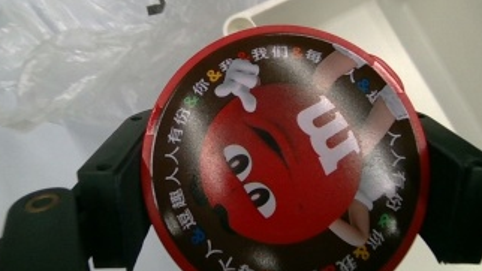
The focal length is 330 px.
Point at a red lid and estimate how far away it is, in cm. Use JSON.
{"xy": [285, 162], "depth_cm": 7.6}
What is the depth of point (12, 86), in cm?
22.8
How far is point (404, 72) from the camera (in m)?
0.283
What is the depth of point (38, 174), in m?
0.224
